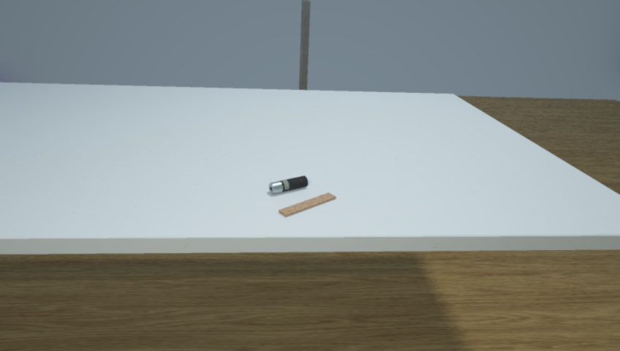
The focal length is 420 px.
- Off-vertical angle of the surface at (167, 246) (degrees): 0
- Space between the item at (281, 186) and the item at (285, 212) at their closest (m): 0.041
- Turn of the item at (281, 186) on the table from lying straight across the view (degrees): 32
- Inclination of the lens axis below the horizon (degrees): 24
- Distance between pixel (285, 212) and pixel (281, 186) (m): 0.074
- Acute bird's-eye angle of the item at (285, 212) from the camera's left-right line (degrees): 40
